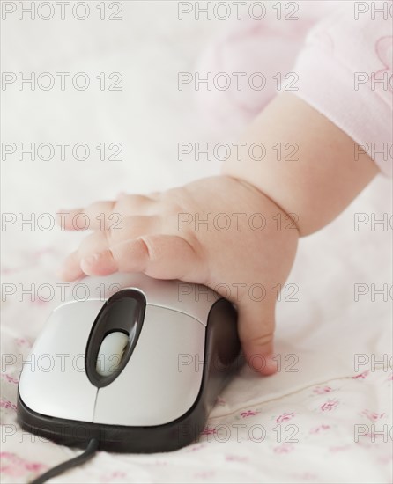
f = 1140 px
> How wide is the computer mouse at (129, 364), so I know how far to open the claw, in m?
0.068 meters
